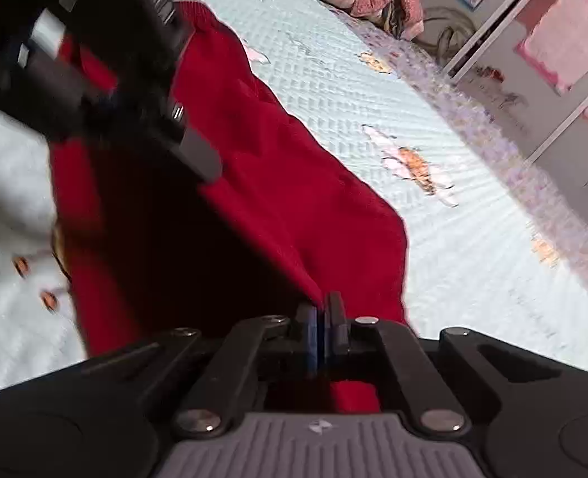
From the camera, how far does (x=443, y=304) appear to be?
14.71 inches

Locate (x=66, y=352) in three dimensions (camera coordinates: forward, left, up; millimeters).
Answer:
(163, 103, -53)

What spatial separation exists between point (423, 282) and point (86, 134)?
0.321 metres

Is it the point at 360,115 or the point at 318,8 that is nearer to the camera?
the point at 360,115

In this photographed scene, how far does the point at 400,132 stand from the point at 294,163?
380 mm

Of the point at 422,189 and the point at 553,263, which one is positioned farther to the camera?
the point at 553,263

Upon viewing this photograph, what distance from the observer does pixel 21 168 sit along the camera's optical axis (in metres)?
0.202

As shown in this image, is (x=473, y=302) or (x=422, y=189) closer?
(x=473, y=302)

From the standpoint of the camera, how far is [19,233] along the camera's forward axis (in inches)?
7.11

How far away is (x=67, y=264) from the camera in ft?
0.617

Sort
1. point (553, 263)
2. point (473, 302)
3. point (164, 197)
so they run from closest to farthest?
point (164, 197) → point (473, 302) → point (553, 263)

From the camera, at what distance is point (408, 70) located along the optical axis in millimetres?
1118

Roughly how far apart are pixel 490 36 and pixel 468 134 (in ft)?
5.094

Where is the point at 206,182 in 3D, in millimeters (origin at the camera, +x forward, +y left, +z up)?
(184, 40, 25)

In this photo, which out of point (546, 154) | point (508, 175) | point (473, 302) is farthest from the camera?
point (546, 154)

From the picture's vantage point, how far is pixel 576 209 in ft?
6.439

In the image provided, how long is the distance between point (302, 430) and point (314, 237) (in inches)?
9.08

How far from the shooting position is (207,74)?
0.362 metres

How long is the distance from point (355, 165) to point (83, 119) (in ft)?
1.143

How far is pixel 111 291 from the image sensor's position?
0.192m

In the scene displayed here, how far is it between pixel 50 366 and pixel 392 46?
1386mm

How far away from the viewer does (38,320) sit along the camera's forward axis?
16.3cm

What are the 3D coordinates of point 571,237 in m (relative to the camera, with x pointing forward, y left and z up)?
(0.985, -0.784, -0.010)
